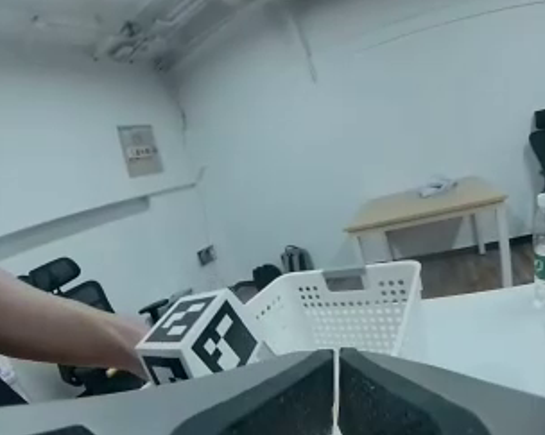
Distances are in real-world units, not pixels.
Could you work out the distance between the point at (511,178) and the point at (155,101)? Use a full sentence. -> The point at (511,178) and the point at (155,101) are 3.84m apart.
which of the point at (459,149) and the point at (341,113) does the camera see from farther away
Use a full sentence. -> Seen from the camera, of the point at (459,149) and the point at (341,113) the further one is the point at (341,113).
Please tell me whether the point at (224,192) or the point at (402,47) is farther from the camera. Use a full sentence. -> In terms of distance to the camera, between the point at (224,192) and the point at (402,47) the larger belongs to the point at (224,192).
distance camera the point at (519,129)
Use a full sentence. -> From where the picture was taken, the point at (519,129) is about 1.63m away.
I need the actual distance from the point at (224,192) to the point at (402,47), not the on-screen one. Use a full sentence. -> As the crow flies, the point at (224,192) to the point at (402,47) is 2.43m.
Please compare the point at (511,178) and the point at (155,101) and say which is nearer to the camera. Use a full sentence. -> Between the point at (511,178) and the point at (155,101), the one more in the foreground is the point at (511,178).
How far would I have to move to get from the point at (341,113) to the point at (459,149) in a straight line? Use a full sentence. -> The actual distance between the point at (341,113) and the point at (459,149) is close to 1.14m.
